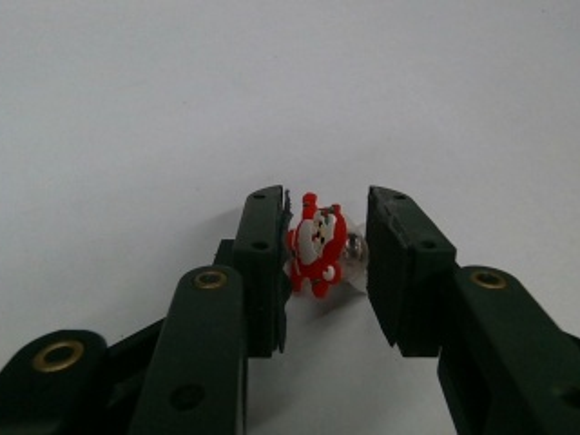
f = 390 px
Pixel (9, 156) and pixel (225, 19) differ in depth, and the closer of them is pixel (9, 156).
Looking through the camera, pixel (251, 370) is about 96 mm away.
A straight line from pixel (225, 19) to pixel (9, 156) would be 95 mm long.
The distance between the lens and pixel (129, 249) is 104 mm.
